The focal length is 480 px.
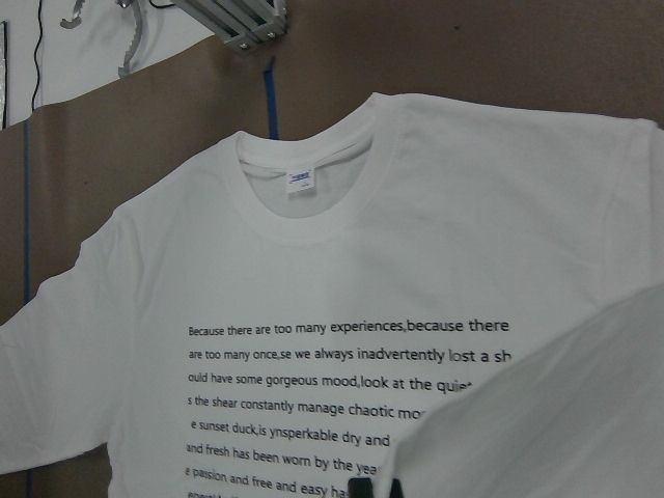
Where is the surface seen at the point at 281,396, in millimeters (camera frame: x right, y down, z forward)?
(-47, 135, 434)

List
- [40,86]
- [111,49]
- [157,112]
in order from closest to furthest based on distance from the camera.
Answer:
[157,112] → [111,49] → [40,86]

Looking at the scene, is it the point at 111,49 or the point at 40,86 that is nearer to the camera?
the point at 111,49

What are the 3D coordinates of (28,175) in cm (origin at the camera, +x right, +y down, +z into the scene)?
(-40.9, -9.6, 64.2)

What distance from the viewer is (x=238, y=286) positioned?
0.468 meters

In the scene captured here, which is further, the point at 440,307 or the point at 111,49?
the point at 111,49

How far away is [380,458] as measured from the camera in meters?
0.388

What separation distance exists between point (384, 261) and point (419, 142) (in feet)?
0.340

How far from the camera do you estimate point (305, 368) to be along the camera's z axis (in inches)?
16.80

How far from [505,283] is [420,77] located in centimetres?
18.5

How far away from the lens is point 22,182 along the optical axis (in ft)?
2.123

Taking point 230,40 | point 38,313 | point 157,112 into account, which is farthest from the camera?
point 38,313

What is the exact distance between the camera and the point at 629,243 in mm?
326

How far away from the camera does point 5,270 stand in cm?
64.5

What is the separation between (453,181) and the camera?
0.384 meters

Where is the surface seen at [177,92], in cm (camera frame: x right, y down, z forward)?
(-17.2, -17.1, 53.1)

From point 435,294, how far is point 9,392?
0.569 m

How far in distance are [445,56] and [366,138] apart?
0.092 m

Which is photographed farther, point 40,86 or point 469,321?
point 40,86

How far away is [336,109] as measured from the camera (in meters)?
0.439

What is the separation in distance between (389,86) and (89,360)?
447mm

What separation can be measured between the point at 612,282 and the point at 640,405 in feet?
0.309

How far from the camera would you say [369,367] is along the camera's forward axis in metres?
0.400
